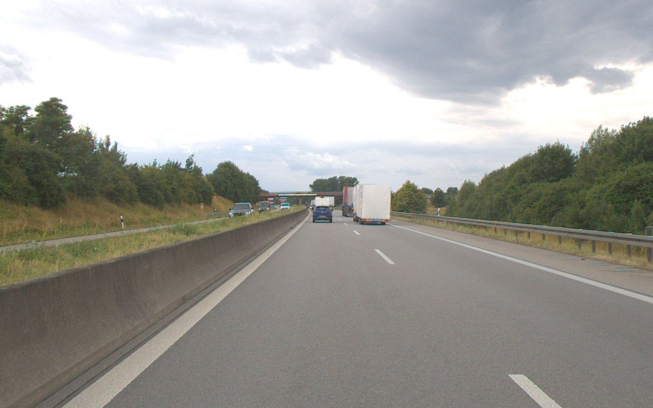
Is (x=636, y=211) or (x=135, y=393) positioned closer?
(x=135, y=393)

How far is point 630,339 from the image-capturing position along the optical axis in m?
7.86

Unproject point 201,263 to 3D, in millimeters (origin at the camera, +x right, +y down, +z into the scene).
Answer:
(-2340, 1064, 12958)

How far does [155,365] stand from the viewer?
6.57 meters

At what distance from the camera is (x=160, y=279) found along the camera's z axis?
993 centimetres

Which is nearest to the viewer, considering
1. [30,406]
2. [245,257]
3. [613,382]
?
[30,406]

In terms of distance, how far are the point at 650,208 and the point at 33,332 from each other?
193 ft

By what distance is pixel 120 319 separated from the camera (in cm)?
771

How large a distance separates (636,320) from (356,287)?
16.4 ft

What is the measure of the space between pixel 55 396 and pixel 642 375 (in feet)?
16.5

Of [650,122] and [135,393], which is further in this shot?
[650,122]

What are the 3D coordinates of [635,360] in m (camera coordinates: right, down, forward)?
(3.08, 1.49, 6.82)

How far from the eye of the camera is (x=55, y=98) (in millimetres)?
56223

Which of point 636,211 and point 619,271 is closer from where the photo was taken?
point 619,271

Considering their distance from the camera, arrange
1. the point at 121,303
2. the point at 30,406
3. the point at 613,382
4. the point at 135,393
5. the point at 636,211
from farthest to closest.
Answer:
1. the point at 636,211
2. the point at 121,303
3. the point at 613,382
4. the point at 135,393
5. the point at 30,406

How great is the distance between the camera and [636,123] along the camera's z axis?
73.8 meters

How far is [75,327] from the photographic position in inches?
258

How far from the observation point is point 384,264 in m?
17.4

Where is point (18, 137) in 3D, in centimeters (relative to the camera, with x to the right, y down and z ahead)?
(-2498, -513, 5683)

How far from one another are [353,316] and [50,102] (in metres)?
52.5

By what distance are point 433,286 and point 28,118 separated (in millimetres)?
57076

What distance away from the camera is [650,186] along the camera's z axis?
189 ft

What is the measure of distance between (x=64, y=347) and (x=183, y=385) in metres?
1.16
